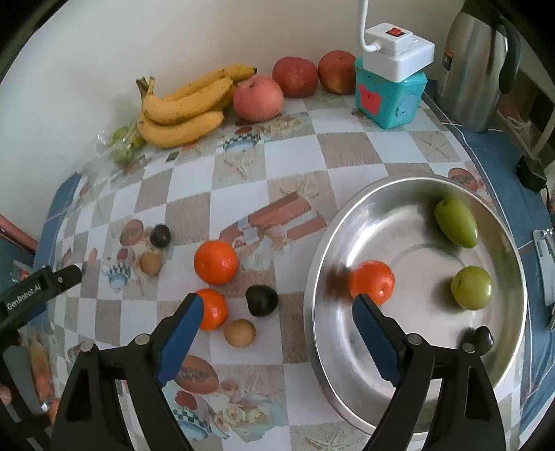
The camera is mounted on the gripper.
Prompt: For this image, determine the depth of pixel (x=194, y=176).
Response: 25.4 cm

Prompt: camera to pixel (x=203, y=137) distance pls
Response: 29.0 cm

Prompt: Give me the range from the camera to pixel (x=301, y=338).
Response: 16.3 cm

